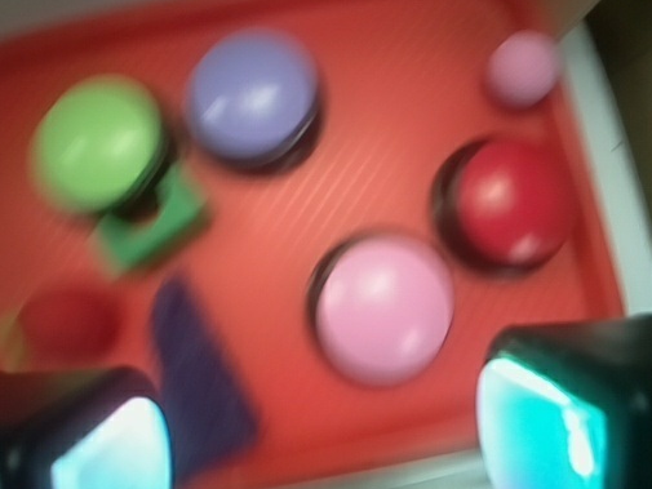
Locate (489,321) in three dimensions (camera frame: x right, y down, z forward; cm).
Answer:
(10.3, 4.9, 26.6)

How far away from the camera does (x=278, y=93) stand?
0.249 meters

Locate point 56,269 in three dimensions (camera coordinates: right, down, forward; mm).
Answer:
(-176, 16, 271)

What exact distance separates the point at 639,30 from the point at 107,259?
378 millimetres

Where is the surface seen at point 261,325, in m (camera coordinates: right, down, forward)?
(-0.040, 0.050, 0.265)

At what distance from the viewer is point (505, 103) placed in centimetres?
26.8

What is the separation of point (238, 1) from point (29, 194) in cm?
19.0

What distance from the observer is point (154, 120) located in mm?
257

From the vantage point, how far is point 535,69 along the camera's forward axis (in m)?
0.250

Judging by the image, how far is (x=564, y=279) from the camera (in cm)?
27.0

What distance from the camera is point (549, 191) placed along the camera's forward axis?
238 millimetres

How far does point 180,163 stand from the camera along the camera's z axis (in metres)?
0.268

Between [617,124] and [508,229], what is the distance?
0.146 metres

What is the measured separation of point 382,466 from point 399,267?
11.9 cm

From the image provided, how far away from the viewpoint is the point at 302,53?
0.932ft

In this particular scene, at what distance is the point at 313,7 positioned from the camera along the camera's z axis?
287mm

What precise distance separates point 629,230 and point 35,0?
1.392 feet

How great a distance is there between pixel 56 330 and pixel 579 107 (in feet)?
1.195
